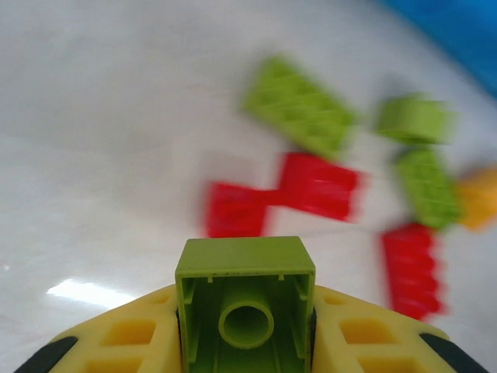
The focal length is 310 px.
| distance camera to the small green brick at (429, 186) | 0.206 meters |
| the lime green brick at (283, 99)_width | 0.032 meters |
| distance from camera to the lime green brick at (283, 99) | 0.159 meters |
